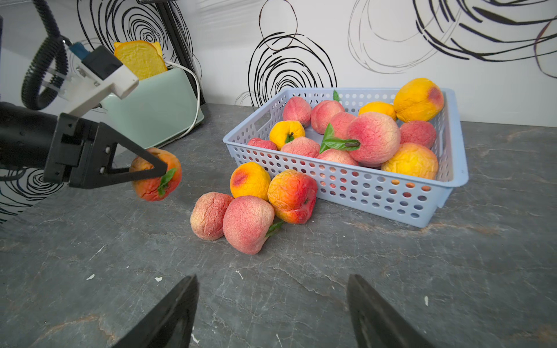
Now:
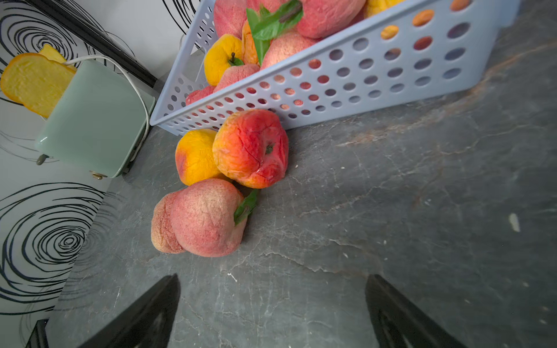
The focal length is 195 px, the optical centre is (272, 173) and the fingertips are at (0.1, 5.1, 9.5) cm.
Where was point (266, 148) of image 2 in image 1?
[305, 200]
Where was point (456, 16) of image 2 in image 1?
[422, 192]
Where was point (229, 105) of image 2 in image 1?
[290, 163]
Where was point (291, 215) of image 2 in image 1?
[300, 250]
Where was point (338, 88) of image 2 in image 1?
[359, 191]
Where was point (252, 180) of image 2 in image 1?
[289, 214]
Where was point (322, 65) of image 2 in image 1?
[358, 176]
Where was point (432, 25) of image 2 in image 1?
[413, 190]
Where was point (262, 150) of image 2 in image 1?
[303, 200]
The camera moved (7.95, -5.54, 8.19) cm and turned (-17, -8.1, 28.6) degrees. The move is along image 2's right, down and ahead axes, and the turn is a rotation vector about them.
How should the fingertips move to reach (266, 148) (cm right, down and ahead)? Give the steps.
Same point in image 1: (305, 200)
Lens distortion: small
Corrected for the turn = (305, 200) rotated by (17, 8.1, -28.6) degrees = (329, 117)
Parallax in x = 329 - 266 = 63 px
Pixels from centre = 329 - 272 = 57 px
Depth = (focal length · move right - pixels from centre · move ahead) / parallax = (195 · 7.95 - 57 · 8.19) / 63 = (1550.25 - 466.83) / 63 = 1083.42 / 63 = 17.2 cm
Right of the camera ≈ -0.6 cm
Down from the camera ≈ -2.0 cm
Offset = (right, down, depth) - fingertips = (-0.6, -2.0, 17.2) - (0.1, 5.1, 9.5) = (-0.7, -7.1, 7.7) cm
Between the fingers? no
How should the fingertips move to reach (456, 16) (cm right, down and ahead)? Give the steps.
Same point in image 1: (422, 192)
Lens distortion: small, but non-square pixels can throw off triangulation
Depth ≈ 9.4 cm
Right of the camera ≈ 8.9 cm
Down from the camera ≈ -7.0 cm
Offset = (right, down, depth) - fingertips = (8.9, -7.0, 9.4) - (0.1, 5.1, 9.5) = (8.8, -12.1, -0.1) cm
Between the fingers? no
